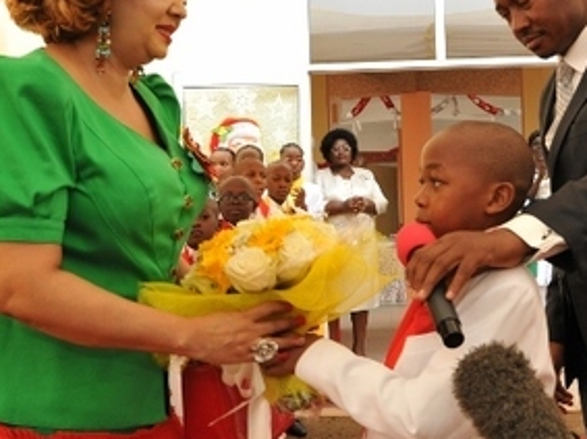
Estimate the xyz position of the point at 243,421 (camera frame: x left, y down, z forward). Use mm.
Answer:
(83, 337, 1796)

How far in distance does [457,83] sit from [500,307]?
34.1 ft

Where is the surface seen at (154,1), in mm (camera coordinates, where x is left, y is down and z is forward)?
(220, -348, 1709)

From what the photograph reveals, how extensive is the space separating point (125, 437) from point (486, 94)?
10818 millimetres

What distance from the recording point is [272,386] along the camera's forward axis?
1.79 meters

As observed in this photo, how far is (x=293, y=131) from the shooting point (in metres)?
11.2

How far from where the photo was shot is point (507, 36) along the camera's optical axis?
11.4m

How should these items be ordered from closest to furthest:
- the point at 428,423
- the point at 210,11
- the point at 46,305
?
the point at 46,305
the point at 428,423
the point at 210,11

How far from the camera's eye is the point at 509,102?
479 inches

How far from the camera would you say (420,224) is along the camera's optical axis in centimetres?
192

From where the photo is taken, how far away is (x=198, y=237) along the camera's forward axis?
4621 mm

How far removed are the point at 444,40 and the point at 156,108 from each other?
390 inches

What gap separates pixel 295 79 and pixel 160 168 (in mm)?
9624

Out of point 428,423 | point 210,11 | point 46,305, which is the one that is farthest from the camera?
point 210,11

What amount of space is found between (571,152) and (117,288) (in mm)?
1130

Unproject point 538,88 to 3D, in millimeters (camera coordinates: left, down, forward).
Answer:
(-2800, -1506, 12173)

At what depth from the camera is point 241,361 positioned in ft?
5.39

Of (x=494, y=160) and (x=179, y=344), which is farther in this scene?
(x=494, y=160)

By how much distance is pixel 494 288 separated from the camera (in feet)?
6.20

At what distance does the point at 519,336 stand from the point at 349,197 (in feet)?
22.3

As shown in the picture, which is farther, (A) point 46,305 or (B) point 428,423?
(B) point 428,423

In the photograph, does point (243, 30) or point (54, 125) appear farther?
point (243, 30)

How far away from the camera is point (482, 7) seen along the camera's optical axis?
37.4 feet
